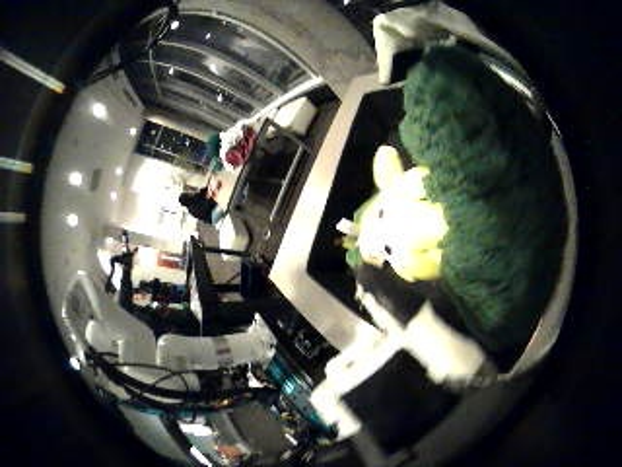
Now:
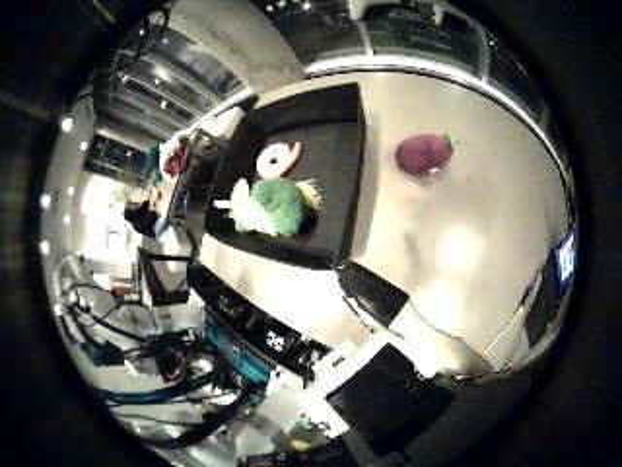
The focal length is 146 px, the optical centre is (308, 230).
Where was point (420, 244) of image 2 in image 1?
out of view
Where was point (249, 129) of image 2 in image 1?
[371, 116]
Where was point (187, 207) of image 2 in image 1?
[247, 198]
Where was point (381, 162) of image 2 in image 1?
out of view
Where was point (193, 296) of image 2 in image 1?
[259, 325]
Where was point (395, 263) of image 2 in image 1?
out of view
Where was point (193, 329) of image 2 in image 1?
[253, 361]
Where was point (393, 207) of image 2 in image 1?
out of view
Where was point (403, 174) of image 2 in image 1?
out of view
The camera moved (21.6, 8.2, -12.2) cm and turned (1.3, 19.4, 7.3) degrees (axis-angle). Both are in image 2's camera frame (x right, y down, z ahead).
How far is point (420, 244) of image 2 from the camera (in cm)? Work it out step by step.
Match in image 1: out of view, so can't triangulate
Depth ≈ 26.2 cm
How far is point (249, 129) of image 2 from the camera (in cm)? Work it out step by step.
Match in image 1: (371, 116)
Lens distortion: too large to triangulate
Depth ≈ 42.0 cm
